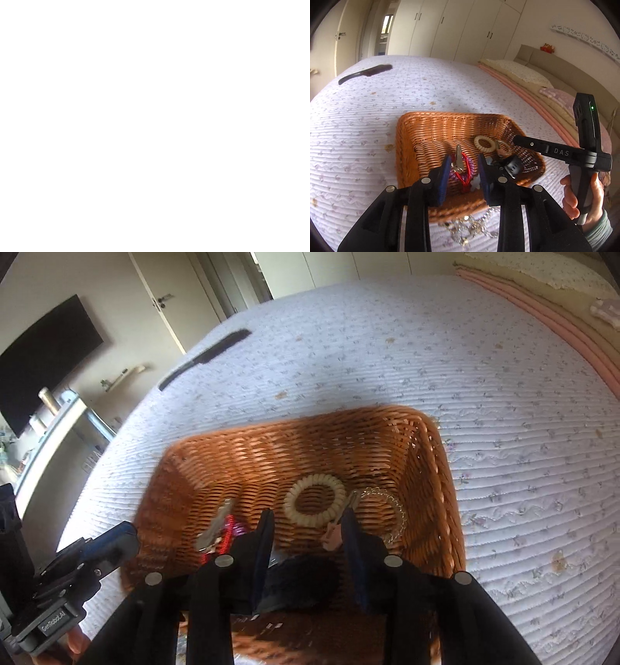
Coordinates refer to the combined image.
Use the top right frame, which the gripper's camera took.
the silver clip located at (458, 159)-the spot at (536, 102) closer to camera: silver clip located at (458, 159)
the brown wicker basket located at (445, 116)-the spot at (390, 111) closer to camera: brown wicker basket located at (445, 116)
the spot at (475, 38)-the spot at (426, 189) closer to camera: spot at (426, 189)
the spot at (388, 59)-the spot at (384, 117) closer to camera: spot at (384, 117)
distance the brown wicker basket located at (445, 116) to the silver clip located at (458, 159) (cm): 9
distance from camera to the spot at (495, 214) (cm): 17
